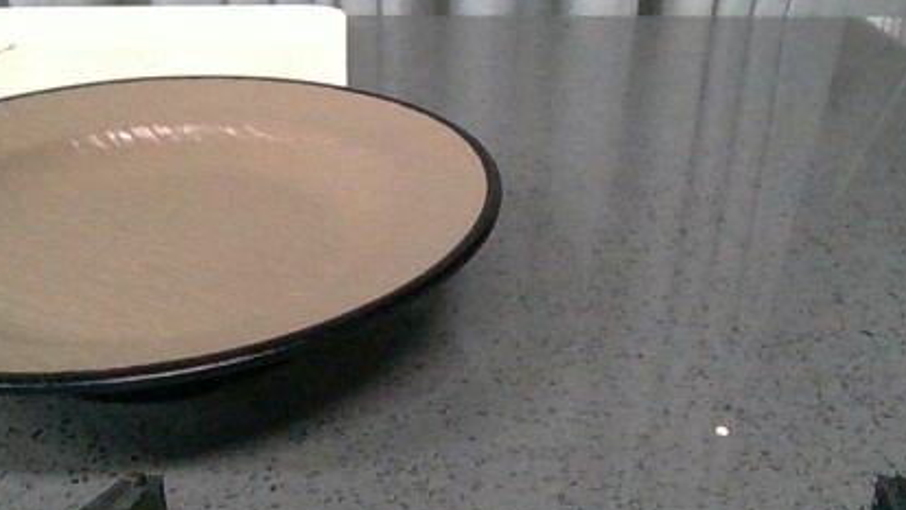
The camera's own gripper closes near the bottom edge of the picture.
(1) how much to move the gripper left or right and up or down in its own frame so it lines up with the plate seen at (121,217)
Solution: left 4.8 in; down 2.5 in
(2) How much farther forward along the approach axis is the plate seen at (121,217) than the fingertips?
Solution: 8.6 in
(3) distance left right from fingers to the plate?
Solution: left 4.8 in
